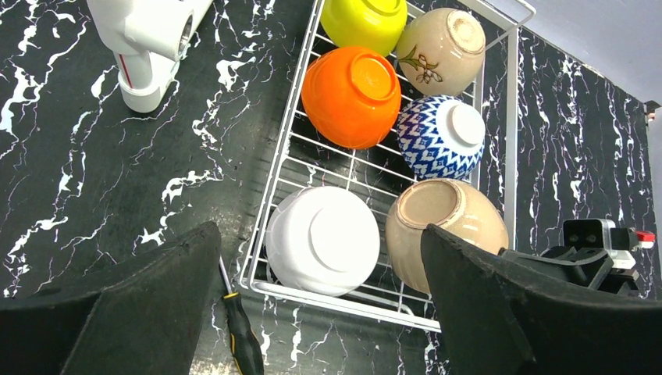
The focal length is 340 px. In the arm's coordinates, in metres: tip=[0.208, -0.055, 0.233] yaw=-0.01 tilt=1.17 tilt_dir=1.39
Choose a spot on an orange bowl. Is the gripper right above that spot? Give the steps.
Orange bowl: at (350, 91)
Spot straight below the gripper: (238, 259)
Error right in the picture ≈ 0.080 m
Error up in the picture ≈ 0.156 m
Picture right, in the arm's axes = (cos(yaw), sin(yaw)) = (cos(-0.01), sin(-0.01)) = (1.000, -0.010)
Picture up, in the arm's axes = (-sin(yaw), cos(yaw)) = (0.010, 1.000)
Move = error right × picture right + error up × picture up = 0.080 × (1.000, -0.010) + 0.156 × (0.010, 1.000) = (0.082, 0.155) m
Target = tip + move = (0.208, -0.055) + (0.082, 0.155) = (0.290, 0.100) m
Distance to move = √(0.082² + 0.155²) = 0.175 m
Lined up (within 0.02 m)? 0.175 ≥ 0.02, so no
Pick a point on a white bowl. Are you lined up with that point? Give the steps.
White bowl: at (322, 230)
Spot straight below the gripper: (238, 259)
Error right in the picture ≈ 0.052 m
Error up in the picture ≈ 0.020 m
Picture right, in the arm's axes = (cos(yaw), sin(yaw)) = (cos(-0.01), sin(-0.01)) = (1.000, -0.010)
Picture up, in the arm's axes = (-sin(yaw), cos(yaw)) = (0.010, 1.000)
Move = error right × picture right + error up × picture up = 0.052 × (1.000, -0.010) + 0.020 × (0.010, 1.000) = (0.052, 0.019) m
Target = tip + move = (0.208, -0.055) + (0.052, 0.019) = (0.260, -0.036) m
Distance to move = √(0.052² + 0.019²) = 0.055 m
Lined up (within 0.02 m)? 0.055 ≥ 0.02, so no
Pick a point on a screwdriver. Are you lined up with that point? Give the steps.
Screwdriver: at (244, 344)
Spot straight below the gripper: (238, 259)
Error right in the picture ≈ 0.007 m
Error up in the picture ≈ -0.078 m
Picture right, in the arm's axes = (cos(yaw), sin(yaw)) = (cos(-0.01), sin(-0.01)) = (1.000, -0.010)
Picture up, in the arm's axes = (-sin(yaw), cos(yaw)) = (0.010, 1.000)
Move = error right × picture right + error up × picture up = 0.007 × (1.000, -0.010) + (-0.078) × (0.010, 1.000) = (0.006, -0.078) m
Target = tip + move = (0.208, -0.055) + (0.006, -0.078) = (0.214, -0.133) m
Distance to move = √(0.006² + (-0.078)²) = 0.078 m
Lined up (within 0.02 m)? 0.078 ≥ 0.02, so no
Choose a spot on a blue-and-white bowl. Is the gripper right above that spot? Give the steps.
Blue-and-white bowl: at (439, 123)
Spot straight below the gripper: (238, 259)
Error right in the picture ≈ 0.193 m
Error up in the picture ≈ 0.147 m
Picture right, in the arm's axes = (cos(yaw), sin(yaw)) = (cos(-0.01), sin(-0.01)) = (1.000, -0.010)
Picture up, in the arm's axes = (-sin(yaw), cos(yaw)) = (0.010, 1.000)
Move = error right × picture right + error up × picture up = 0.193 × (1.000, -0.010) + 0.147 × (0.010, 1.000) = (0.194, 0.145) m
Target = tip + move = (0.208, -0.055) + (0.194, 0.145) = (0.402, 0.090) m
Distance to move = √(0.194² + 0.145²) = 0.242 m
Lined up (within 0.02 m)? 0.242 ≥ 0.02, so no
